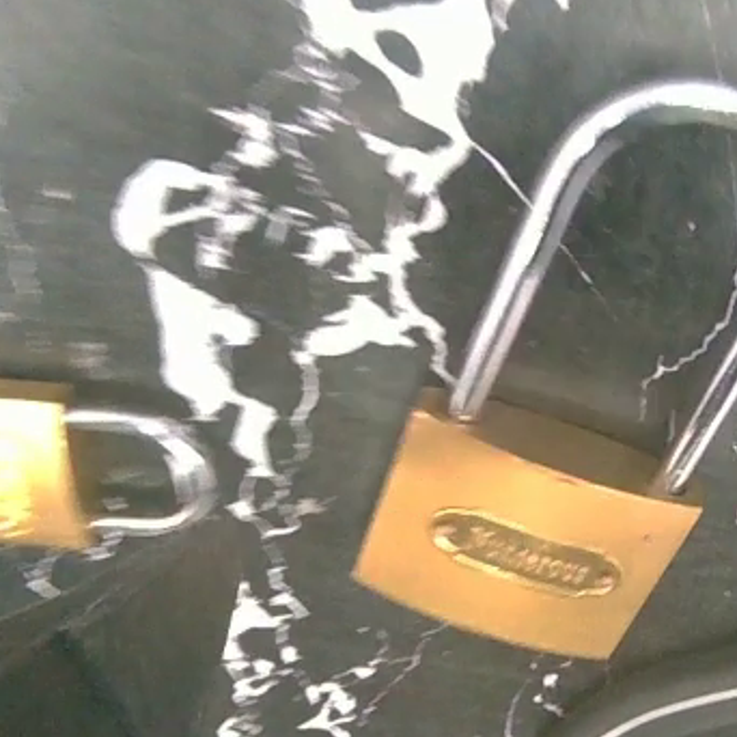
To reach the shackle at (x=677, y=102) starting at the padlock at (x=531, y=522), which would be the wrong way to move in the image, right or left?
=> left
After a horizontal flip of the picture, which one should I tell a viewer is the leftmost, the padlock or the shackle?
=> the shackle
If the photo is trimmed a little at a time from the bottom, which of the padlock or the shackle gets cut off first?
=> the padlock
With pixel rows counted downward from the top edge, which has the smaller row number, the padlock or the shackle?
=> the shackle
